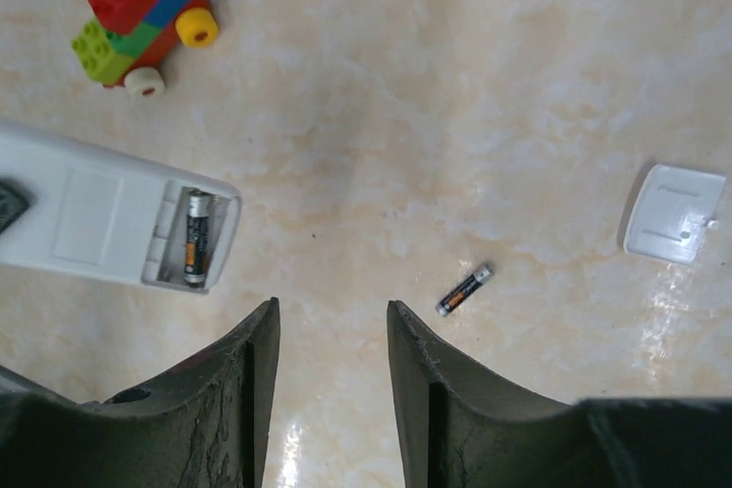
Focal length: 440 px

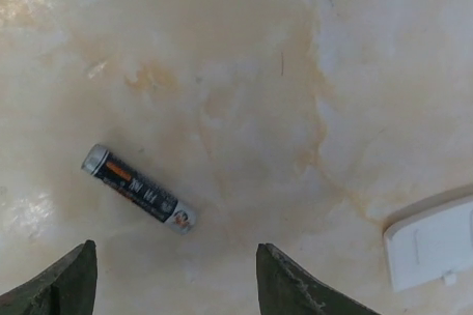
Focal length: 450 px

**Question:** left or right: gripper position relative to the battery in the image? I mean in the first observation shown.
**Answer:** left

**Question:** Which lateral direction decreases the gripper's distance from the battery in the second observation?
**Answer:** left

